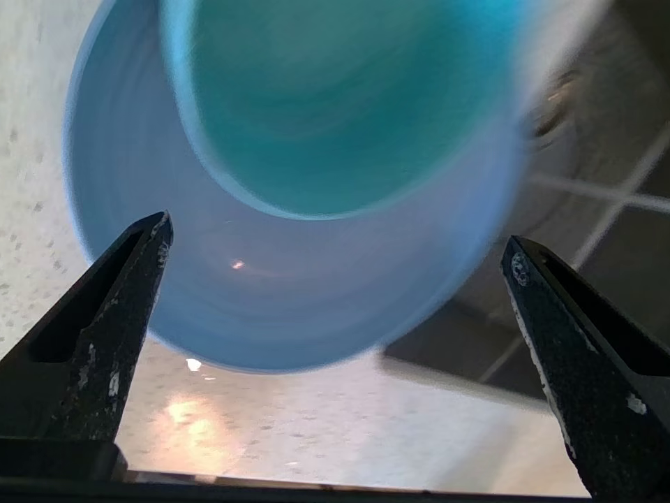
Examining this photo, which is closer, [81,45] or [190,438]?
[81,45]

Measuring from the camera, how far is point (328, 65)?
20.8 centimetres

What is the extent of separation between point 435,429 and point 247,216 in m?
0.27

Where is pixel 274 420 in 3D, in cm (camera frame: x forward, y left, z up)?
(28.9, 3.9, -11.0)

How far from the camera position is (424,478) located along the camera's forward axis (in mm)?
397

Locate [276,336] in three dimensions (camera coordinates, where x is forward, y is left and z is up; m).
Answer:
(0.237, 0.031, -0.045)

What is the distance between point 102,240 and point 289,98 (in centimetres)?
10.3

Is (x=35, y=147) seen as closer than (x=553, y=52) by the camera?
Yes

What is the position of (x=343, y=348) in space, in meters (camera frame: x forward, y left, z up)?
(0.249, -0.004, -0.053)

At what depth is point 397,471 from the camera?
1.224ft

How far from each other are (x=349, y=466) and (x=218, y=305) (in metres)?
0.19

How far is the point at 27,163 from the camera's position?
16.8 centimetres

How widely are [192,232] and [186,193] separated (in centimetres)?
1.8

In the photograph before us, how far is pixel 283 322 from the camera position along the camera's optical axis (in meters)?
0.24

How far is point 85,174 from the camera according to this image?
16.8cm

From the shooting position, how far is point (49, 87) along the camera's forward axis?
0.531ft

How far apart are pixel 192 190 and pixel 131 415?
0.13 meters

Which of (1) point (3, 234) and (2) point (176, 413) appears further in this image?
(2) point (176, 413)

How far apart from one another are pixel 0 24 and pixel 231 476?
26.3 cm

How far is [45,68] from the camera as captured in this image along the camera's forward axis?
0.16 metres

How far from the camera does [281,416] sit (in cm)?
29.2
